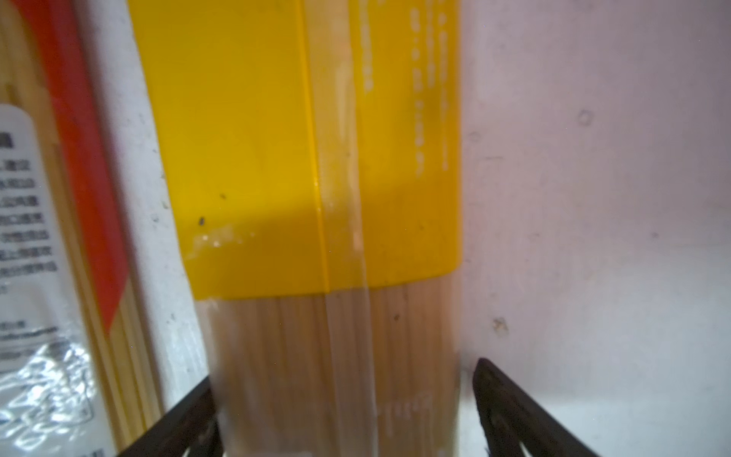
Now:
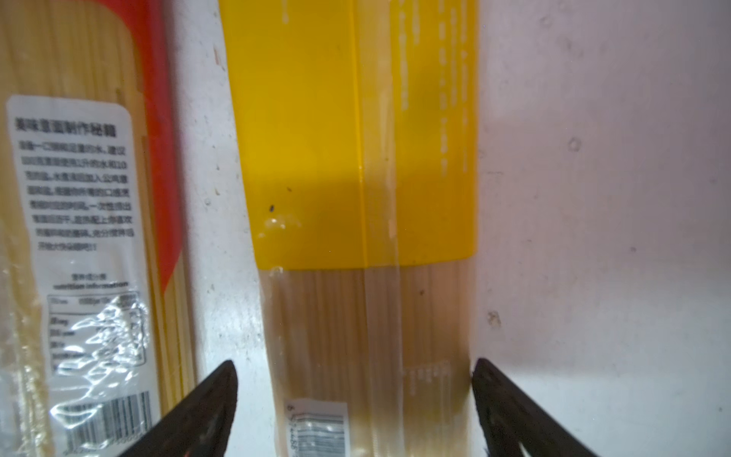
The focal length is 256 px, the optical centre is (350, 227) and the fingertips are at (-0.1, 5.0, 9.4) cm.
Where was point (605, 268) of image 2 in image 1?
[624, 260]
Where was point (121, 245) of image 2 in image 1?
[41, 283]
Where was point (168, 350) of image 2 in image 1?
[124, 398]
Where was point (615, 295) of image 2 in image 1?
[635, 289]
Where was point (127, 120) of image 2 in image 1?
[27, 125]
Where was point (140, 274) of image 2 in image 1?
[73, 315]
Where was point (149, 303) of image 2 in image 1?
[89, 347]
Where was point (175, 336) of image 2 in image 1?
[131, 380]
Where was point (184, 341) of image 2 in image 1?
[144, 382]
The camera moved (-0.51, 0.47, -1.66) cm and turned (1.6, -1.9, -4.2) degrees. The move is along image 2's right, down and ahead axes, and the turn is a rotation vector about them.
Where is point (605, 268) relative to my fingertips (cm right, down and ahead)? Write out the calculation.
In image 1: (624, 260)
Lens distortion: small
With the camera's turn undone = (624, 260) rotated by (-1.6, 1.9, 4.2) degrees = (641, 290)
Shift in x = 641 − 605 = 36 px
Pixels from centre = 641 − 350 = 291 px
Depth = (focal length × move right − pixels from centre × move ahead) / shift = (256 × (-0.51) − 291 × (-1.66)) / 36 = (-130.56 − (-483.06)) / 36 = 352.5 / 36 = 9.8 cm
Right of the camera = (x − centre x) × depth / focal length = (605 − 350) × 9.8 / 256 = 9.8 cm
Down from the camera = (y − centre y) × depth / focal length = (268 − 227) × 9.8 / 256 = 1.6 cm
Offset = (right, down, depth) − fingertips = (9.8, 1.6, 9.8) − (-0.1, 5.0, 9.4) = (9.9, -3.4, 0.4) cm
Between the fingers? no
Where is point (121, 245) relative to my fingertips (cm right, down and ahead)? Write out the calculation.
In image 1: (41, 283)
Lens distortion: small
With the camera's turn undone = (41, 283) rotated by (-1.6, 1.9, 4.2) degrees = (56, 266)
Shift in x = 56 − 121 = -65 px
Pixels from centre = 56 − 350 = -294 px
Depth = (focal length × move right − pixels from centre × move ahead) / shift = (256 × (-0.51) − (-294) × (-1.66)) / (-65) = (-130.56 − 488.04) / (-65) = -618.6 / (-65) = 9.5 cm
Right of the camera = (x − centre x) × depth / focal length = (121 − 350) × 9.5 / 256 = -8.5 cm
Down from the camera = (y − centre y) × depth / focal length = (245 − 227) × 9.5 / 256 = 0.7 cm
Offset = (right, down, depth) − fingertips = (-8.5, 0.7, 9.5) − (-0.1, 5.0, 9.4) = (-8.4, -4.3, 0.1) cm
Between the fingers? no
